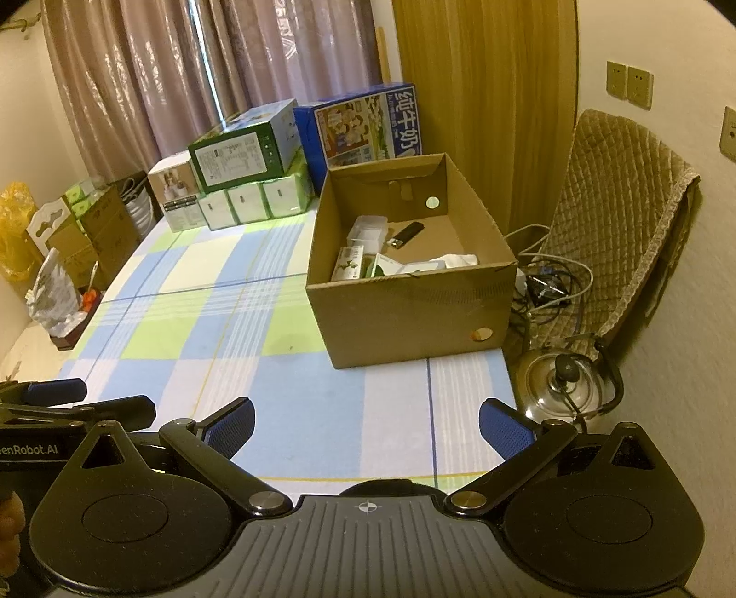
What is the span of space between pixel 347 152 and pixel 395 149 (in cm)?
13.2

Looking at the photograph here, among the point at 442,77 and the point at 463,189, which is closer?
the point at 463,189

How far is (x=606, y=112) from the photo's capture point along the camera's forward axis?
1.928 feet

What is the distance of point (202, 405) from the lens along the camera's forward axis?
40.8 centimetres

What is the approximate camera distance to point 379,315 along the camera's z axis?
1.170 feet

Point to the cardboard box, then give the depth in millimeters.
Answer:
[414, 294], 338 millimeters

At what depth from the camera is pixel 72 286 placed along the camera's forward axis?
3.428ft

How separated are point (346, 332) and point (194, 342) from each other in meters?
0.280

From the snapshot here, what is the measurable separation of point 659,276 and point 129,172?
2.414 m

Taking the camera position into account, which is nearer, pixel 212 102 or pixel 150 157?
pixel 212 102

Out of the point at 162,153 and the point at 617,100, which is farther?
the point at 162,153

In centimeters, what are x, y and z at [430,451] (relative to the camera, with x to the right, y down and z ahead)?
(6.4, 13.5, 32.8)

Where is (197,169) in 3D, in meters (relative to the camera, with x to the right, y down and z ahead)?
(-0.375, -0.330, 0.645)

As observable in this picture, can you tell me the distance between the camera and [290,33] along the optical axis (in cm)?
112.7

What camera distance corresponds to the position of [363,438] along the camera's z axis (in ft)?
1.148

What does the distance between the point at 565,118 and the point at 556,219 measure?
0.310 metres

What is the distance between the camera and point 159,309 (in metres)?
0.576

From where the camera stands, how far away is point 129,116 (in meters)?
1.280
